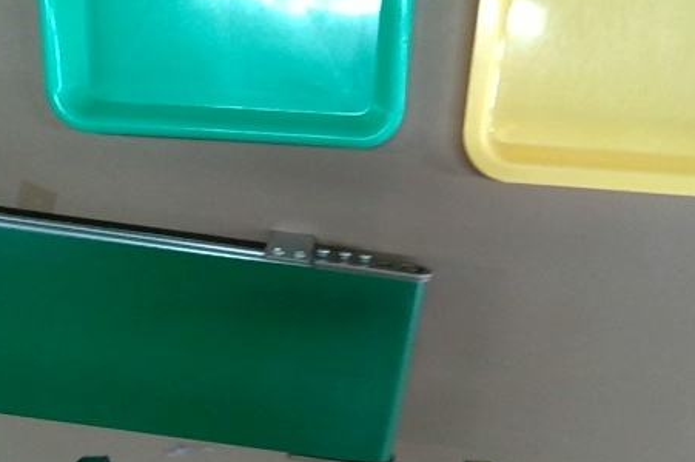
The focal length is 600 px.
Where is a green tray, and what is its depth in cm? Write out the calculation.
Pixel: (210, 11)
Edges: (40, 17), (410, 17)
Apparent size = 410 − 40 = 370 px
True size ≈ 25.0 cm
Distance = focal length × true size / apparent size = 600 × 25.0 / 370 = 40.5 cm
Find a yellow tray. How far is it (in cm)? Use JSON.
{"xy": [647, 53], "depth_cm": 41.7}
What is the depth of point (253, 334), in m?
0.423
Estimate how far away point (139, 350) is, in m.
0.429
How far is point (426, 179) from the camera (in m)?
0.451
